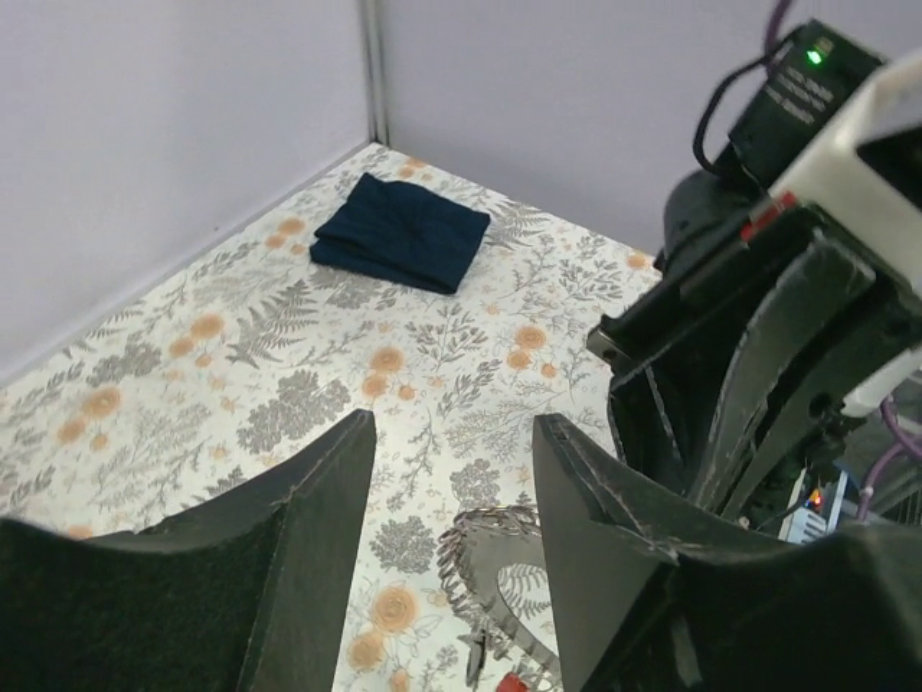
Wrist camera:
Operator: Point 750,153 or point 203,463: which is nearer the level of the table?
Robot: It's point 203,463.
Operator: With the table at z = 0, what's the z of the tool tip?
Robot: I'd estimate 40.7 cm.
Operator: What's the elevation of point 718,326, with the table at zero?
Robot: It's 38.9 cm up.
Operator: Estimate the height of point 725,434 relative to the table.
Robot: It's 38.3 cm up.
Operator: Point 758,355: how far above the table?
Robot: Its height is 39.9 cm.
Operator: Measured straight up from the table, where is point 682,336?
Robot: Its height is 38.1 cm.
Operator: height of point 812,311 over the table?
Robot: It's 41.2 cm up.
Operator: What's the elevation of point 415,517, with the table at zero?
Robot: It's 0.0 cm up.
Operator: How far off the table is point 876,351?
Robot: It's 40.1 cm up.
